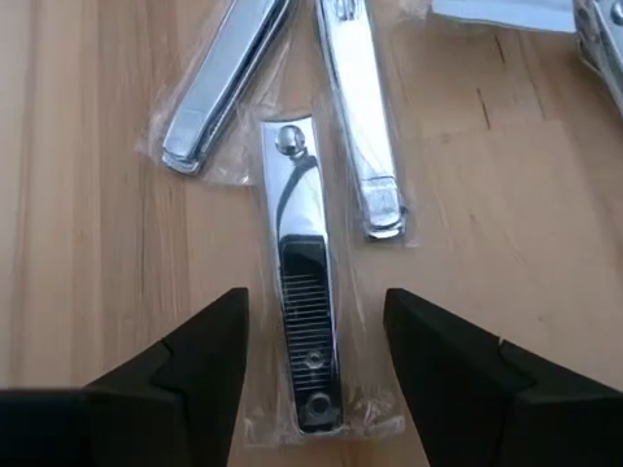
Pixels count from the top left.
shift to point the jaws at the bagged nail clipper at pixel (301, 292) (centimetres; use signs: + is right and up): [-0.5, 0.6]
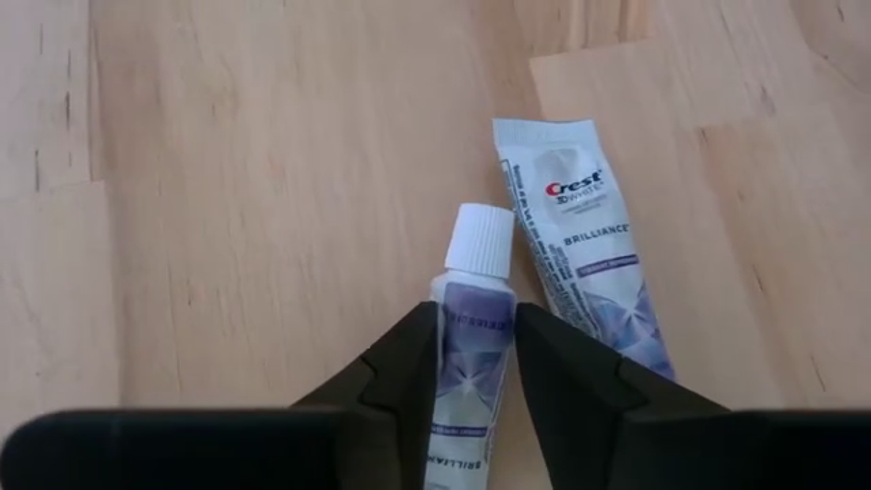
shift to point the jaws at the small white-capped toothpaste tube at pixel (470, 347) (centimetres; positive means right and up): [-0.3, -0.3]
